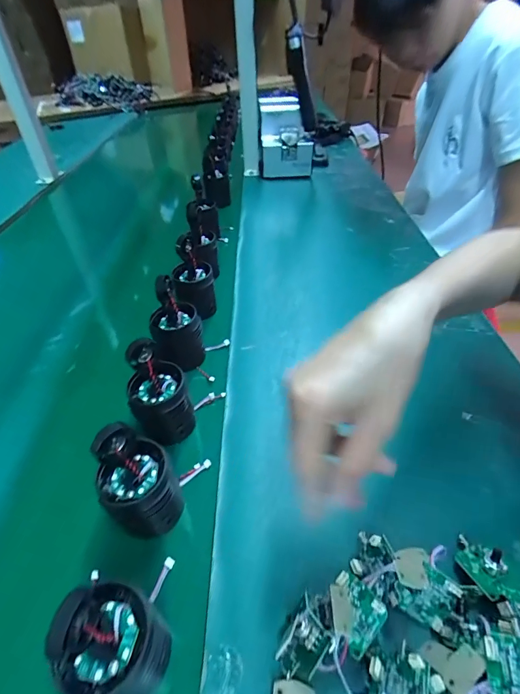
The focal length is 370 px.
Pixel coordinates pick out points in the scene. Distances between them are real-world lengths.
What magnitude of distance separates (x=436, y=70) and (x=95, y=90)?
5.681 ft

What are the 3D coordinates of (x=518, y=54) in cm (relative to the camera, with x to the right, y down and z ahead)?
(39.2, -44.3, 55.7)

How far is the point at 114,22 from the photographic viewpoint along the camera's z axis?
198.0cm

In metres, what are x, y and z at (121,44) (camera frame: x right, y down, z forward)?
(-0.781, -1.711, 2.077)

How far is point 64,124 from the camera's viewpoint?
1491 millimetres

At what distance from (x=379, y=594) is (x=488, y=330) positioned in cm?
36.1

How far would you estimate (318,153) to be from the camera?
102.3cm

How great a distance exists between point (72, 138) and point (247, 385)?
1569mm

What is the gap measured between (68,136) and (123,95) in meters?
0.455

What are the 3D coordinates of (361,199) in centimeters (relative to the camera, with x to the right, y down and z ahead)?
(22.2, -32.2, 80.4)

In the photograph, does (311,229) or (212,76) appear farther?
(212,76)

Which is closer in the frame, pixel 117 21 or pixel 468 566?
pixel 468 566

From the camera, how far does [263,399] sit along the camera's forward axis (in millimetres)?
415

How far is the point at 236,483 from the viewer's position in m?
0.337

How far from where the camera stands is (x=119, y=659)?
204mm

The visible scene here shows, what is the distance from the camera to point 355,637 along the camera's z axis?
0.757 ft

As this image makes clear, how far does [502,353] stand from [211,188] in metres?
0.663

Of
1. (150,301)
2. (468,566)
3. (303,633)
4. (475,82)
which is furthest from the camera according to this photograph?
(150,301)

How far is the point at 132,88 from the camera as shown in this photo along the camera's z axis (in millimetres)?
1776

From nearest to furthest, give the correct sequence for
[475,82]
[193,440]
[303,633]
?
[303,633] → [193,440] → [475,82]

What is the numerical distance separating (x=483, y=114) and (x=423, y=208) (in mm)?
241

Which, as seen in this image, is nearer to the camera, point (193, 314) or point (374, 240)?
point (193, 314)

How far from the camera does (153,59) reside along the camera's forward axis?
218.7cm
